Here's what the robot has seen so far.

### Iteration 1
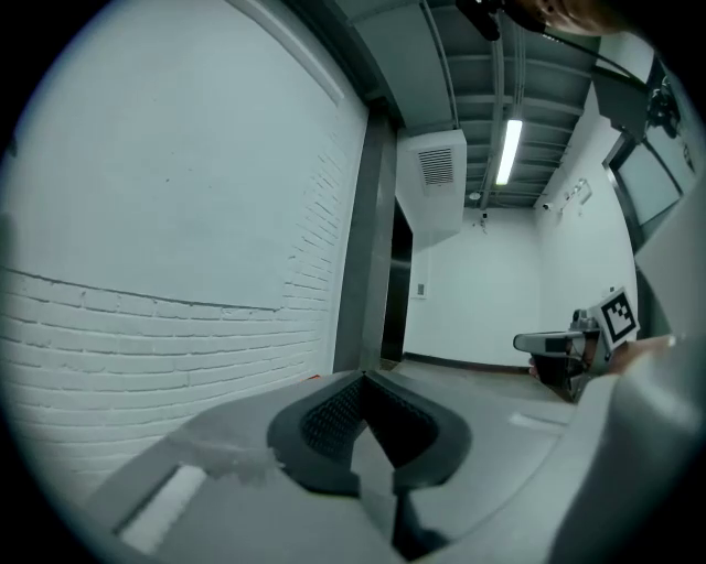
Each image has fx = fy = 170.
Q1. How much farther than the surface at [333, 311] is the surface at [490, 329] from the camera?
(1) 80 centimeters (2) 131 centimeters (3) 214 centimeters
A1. (2) 131 centimeters


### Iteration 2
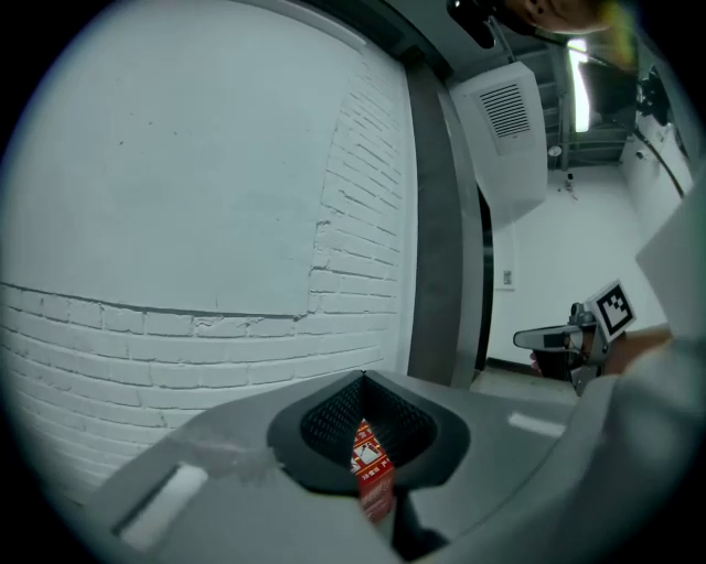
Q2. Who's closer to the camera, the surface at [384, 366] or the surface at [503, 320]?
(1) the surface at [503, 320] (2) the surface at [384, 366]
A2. (2) the surface at [384, 366]

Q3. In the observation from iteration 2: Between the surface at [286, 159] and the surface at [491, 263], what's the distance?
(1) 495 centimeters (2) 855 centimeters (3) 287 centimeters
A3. (3) 287 centimeters

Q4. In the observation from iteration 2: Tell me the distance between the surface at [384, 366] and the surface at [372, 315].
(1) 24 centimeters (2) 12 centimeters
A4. (1) 24 centimeters


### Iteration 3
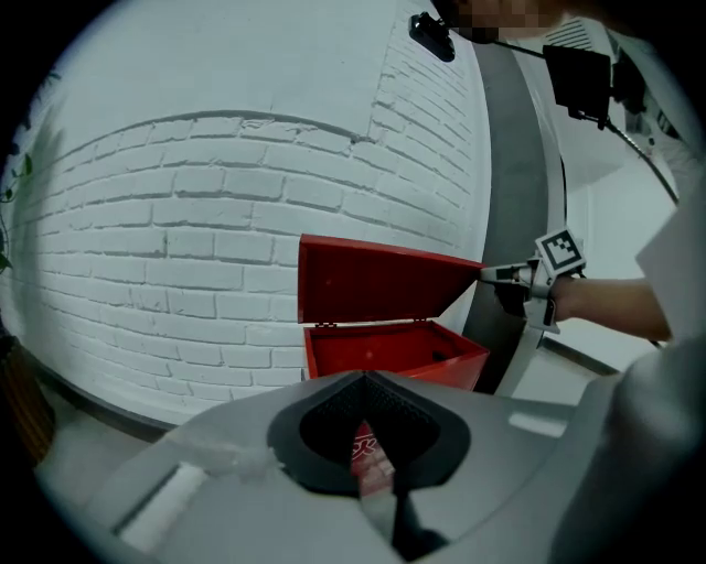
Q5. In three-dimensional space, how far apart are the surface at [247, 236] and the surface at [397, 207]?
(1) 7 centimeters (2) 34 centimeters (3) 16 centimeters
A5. (2) 34 centimeters

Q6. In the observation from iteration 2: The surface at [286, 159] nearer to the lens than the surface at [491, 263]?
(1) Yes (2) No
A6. (1) Yes

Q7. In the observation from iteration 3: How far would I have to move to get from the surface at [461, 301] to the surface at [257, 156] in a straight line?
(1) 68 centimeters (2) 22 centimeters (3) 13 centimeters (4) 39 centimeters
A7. (1) 68 centimeters

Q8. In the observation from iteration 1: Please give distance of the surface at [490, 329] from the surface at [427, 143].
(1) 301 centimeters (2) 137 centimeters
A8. (1) 301 centimeters

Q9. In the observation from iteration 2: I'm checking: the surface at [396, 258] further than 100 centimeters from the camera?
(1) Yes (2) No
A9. (2) No

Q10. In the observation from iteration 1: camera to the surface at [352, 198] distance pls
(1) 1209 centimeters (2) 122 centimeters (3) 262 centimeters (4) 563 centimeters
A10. (2) 122 centimeters

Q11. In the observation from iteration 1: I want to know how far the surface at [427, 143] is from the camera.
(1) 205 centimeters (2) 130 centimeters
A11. (2) 130 centimeters

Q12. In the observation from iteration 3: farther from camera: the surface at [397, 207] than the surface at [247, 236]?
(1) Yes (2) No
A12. (1) Yes

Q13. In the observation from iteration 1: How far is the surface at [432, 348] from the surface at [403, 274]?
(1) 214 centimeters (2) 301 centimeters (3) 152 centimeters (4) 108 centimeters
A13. (3) 152 centimeters

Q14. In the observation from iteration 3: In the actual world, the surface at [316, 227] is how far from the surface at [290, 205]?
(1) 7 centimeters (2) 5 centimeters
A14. (1) 7 centimeters

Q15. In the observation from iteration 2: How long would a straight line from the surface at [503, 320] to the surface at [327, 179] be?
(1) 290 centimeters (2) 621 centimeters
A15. (1) 290 centimeters

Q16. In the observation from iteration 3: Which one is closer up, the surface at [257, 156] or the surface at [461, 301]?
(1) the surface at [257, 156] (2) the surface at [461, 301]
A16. (1) the surface at [257, 156]

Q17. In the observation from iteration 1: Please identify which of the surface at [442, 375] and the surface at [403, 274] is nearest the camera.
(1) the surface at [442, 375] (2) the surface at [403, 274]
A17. (1) the surface at [442, 375]

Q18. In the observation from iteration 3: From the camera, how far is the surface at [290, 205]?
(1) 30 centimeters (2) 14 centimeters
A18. (1) 30 centimeters

